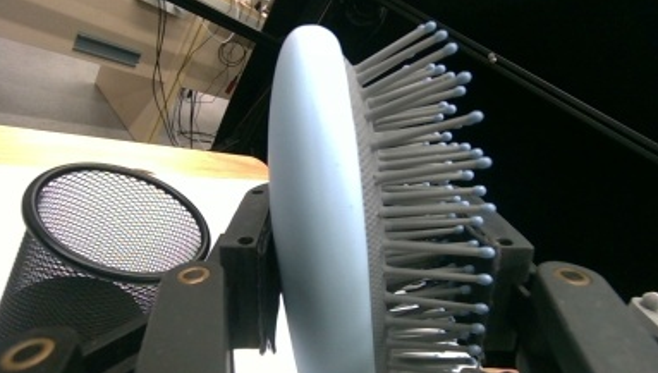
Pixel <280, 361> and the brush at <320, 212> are 26.1cm apart.
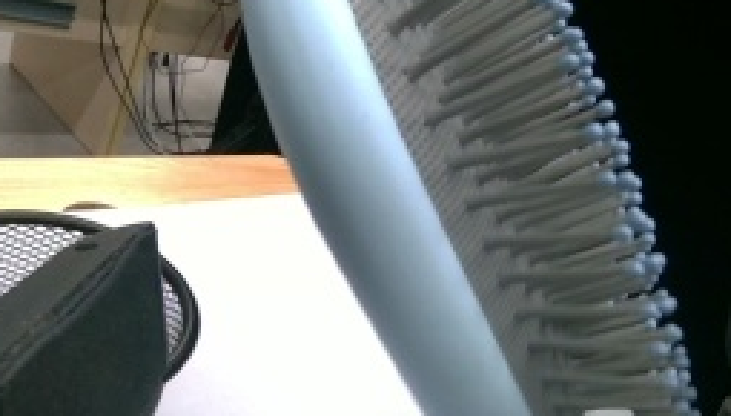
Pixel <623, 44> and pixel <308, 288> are 93.2cm apart.
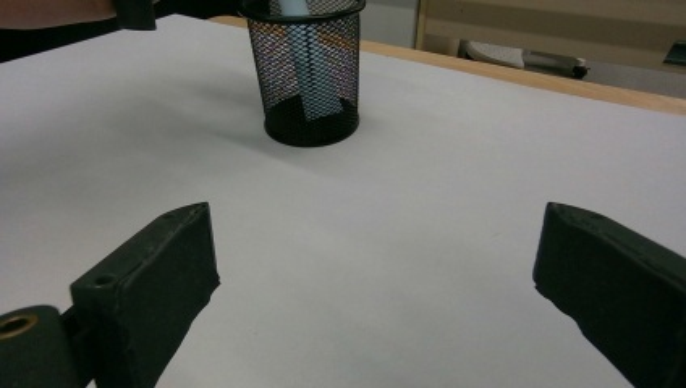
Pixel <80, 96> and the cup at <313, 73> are 27.8cm apart.
